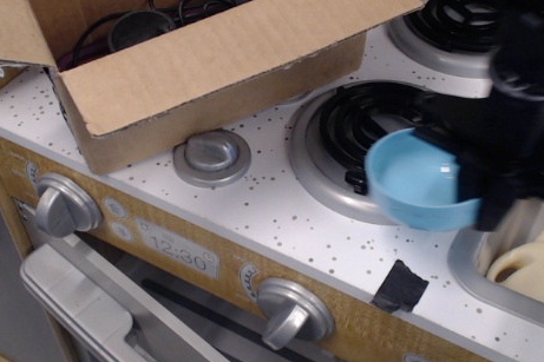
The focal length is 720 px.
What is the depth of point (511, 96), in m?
0.331
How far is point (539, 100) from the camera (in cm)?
32.8
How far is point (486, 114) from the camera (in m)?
0.359
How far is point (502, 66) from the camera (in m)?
0.339
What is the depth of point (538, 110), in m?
0.338
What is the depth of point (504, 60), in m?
0.336
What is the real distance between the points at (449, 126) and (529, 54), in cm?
8.7
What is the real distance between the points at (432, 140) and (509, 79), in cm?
7.9
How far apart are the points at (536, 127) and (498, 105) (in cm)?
2.1
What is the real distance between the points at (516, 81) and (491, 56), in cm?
2.0
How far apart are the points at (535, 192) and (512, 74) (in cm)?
7.8
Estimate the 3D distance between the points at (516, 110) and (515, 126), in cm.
1.1
